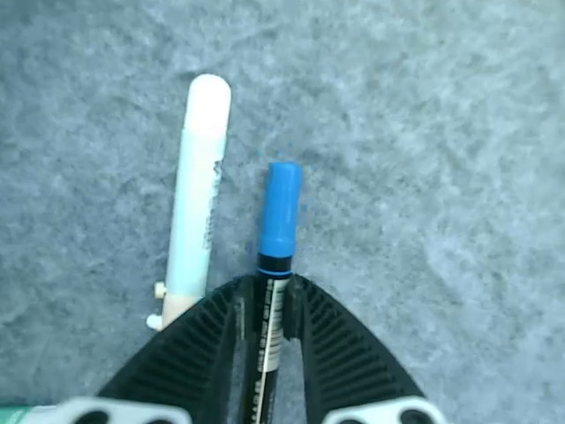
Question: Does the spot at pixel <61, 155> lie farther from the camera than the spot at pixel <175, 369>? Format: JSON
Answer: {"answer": true}

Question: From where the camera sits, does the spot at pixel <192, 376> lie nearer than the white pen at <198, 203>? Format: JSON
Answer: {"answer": true}

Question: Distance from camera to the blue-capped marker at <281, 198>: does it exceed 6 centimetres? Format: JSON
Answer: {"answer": true}

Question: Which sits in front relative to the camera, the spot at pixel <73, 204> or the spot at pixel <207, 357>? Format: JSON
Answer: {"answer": "spot at pixel <207, 357>"}

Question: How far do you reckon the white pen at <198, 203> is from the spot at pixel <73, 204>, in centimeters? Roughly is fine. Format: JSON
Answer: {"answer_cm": 4}

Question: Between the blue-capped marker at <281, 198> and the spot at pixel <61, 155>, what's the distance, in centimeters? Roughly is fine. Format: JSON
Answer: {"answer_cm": 7}

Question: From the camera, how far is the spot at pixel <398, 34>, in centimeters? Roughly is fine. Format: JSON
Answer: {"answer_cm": 11}

